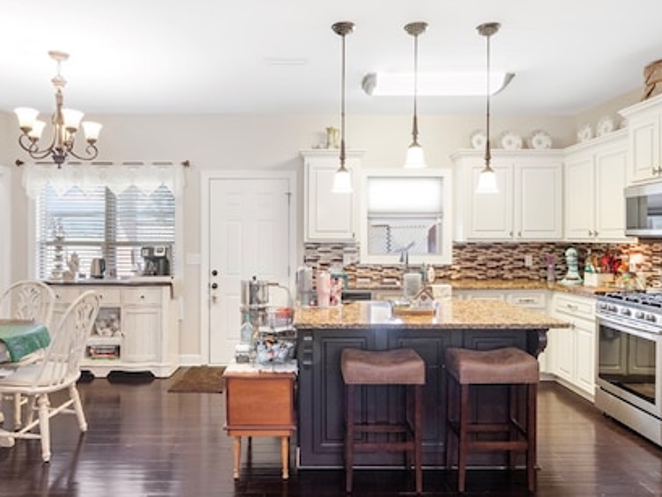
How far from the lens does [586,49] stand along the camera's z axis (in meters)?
3.45

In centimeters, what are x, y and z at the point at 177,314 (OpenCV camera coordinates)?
(-156, 67, 548)

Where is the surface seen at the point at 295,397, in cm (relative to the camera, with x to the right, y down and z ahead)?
(-20, 86, 309)

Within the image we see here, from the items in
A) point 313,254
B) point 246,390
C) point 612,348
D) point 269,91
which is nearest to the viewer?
point 246,390

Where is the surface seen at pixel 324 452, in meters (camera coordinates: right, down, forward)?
(-0.03, 1.19, 3.11)

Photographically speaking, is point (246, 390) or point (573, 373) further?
point (573, 373)

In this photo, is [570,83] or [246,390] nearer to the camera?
[246,390]

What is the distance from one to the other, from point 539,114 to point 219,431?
14.0 feet

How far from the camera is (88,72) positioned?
4072mm

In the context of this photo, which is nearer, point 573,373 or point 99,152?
point 573,373

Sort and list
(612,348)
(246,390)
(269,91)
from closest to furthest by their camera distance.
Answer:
1. (246,390)
2. (612,348)
3. (269,91)

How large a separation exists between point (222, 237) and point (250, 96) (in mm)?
1527

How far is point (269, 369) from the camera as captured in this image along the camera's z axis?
3.03 meters

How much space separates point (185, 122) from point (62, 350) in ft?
9.22

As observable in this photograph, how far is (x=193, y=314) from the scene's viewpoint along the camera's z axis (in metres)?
5.54

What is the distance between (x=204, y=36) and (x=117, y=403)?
299 centimetres

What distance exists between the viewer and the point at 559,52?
11.5 feet

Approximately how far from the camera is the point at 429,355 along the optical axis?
312 cm

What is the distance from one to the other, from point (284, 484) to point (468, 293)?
8.70ft

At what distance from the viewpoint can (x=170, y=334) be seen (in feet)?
17.6

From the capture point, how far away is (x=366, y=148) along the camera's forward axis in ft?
17.7

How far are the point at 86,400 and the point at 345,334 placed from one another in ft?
8.76

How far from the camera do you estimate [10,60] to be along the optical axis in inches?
151
